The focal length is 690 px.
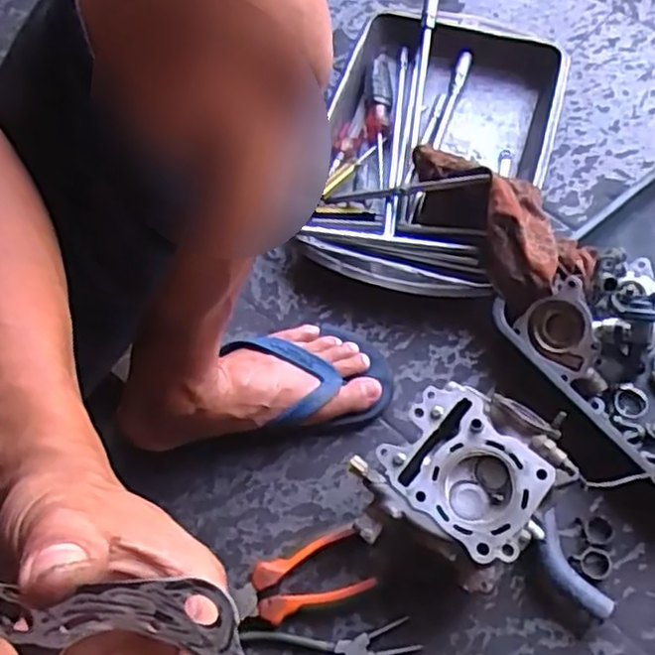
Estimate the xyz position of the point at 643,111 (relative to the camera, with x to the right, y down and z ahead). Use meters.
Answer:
(0.367, -0.251, 0.804)

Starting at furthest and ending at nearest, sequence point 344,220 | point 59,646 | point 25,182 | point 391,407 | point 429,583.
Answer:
point 344,220, point 391,407, point 429,583, point 25,182, point 59,646

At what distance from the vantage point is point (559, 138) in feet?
2.611

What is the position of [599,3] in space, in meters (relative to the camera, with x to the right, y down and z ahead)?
(0.342, -0.407, 0.869)

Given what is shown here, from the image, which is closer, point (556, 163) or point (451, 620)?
point (451, 620)

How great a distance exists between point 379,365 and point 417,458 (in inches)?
5.32

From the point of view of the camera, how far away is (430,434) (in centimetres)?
57.6

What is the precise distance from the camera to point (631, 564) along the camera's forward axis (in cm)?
61.3

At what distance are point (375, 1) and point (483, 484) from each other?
636mm

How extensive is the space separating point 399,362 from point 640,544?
0.274 meters

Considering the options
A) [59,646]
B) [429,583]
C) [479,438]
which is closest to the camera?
[59,646]

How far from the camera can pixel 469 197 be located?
27.62 inches

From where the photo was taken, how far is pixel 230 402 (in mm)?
609

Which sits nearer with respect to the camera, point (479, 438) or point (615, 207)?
point (479, 438)

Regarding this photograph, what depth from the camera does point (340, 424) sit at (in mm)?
679

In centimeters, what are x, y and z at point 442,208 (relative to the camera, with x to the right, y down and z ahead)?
(12.0, -12.4, 72.5)

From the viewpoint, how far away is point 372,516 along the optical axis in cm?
58.1

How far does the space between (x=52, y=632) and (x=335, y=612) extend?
44.8 centimetres

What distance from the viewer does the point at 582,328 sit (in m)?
0.659

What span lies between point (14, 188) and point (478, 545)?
40.8 centimetres

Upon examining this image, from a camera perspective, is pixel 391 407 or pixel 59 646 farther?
pixel 391 407

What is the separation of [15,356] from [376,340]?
0.443 m

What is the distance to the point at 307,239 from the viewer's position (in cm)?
72.2
